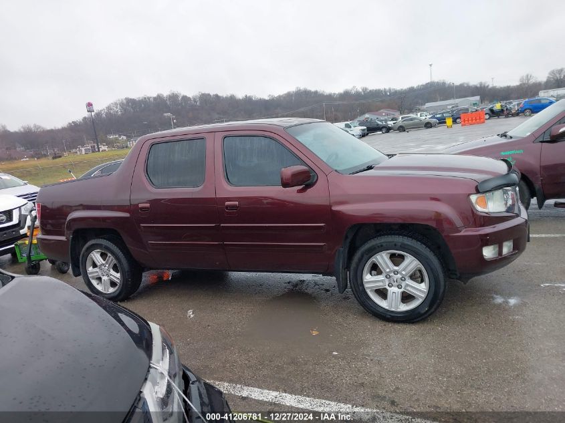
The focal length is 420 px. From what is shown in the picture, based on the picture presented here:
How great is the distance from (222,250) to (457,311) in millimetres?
2279

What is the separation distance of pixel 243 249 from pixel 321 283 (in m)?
1.20

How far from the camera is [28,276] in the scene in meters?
2.41

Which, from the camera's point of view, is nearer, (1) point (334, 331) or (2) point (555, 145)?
(1) point (334, 331)

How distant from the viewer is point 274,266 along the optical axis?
4.10 meters

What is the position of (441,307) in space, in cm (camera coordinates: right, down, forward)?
(149, 90, 395)

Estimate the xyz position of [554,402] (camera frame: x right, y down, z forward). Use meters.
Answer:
(1.64, 1.15, 2.54)

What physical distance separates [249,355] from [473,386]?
167cm

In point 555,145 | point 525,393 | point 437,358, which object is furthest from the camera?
point 555,145

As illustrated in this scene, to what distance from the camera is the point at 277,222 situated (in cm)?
389

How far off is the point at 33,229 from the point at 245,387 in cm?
442

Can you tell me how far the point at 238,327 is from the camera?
3.98 metres

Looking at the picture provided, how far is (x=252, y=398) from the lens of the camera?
2.88 metres

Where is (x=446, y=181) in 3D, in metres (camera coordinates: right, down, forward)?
(1.35, -0.25, 3.45)

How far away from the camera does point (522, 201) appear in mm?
6027

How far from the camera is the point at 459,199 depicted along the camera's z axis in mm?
3385

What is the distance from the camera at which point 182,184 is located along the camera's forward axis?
4.30 meters

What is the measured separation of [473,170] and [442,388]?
1.86 metres

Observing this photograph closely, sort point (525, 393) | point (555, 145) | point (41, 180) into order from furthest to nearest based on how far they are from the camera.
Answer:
point (41, 180) → point (555, 145) → point (525, 393)

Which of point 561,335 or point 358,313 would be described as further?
point 358,313

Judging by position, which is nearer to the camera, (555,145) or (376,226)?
(376,226)

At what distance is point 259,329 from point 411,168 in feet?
6.59

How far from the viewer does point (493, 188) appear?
3.45 m
